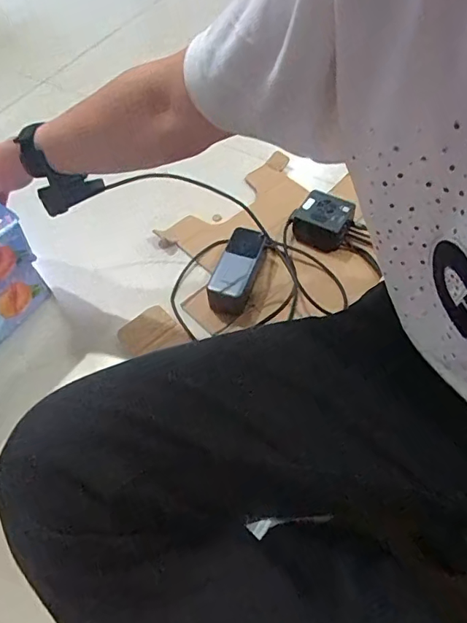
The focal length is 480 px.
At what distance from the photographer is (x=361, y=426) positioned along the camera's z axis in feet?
1.330

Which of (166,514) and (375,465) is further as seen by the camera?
(375,465)

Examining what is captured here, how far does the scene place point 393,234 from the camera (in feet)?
1.165

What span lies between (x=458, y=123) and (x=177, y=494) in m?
0.298

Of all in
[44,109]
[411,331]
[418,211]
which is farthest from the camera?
[44,109]

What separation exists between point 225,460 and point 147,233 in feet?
1.769

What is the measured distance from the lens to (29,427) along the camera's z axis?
34.2 centimetres

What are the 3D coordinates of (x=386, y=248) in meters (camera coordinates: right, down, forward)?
(0.118, -0.049, 0.370)

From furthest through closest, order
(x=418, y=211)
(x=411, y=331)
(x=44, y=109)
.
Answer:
(x=44, y=109) → (x=411, y=331) → (x=418, y=211)

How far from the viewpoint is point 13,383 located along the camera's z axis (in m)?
0.665

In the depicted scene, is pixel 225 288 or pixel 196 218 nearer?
pixel 225 288

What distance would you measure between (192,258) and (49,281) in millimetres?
229

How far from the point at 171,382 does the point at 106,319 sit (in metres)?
0.416

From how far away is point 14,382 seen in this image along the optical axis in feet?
2.185

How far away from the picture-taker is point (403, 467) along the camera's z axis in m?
0.397

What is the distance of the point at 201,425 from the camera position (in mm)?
362

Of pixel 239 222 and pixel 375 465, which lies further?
pixel 239 222

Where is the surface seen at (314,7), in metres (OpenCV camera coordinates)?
(0.046, -0.172, 0.273)

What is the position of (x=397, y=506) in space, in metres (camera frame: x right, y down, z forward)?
(0.134, 0.160, 0.394)

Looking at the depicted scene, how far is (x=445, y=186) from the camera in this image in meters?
0.301

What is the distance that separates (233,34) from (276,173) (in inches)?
21.86

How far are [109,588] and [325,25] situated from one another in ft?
1.278

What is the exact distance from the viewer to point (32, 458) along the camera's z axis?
32.4 centimetres
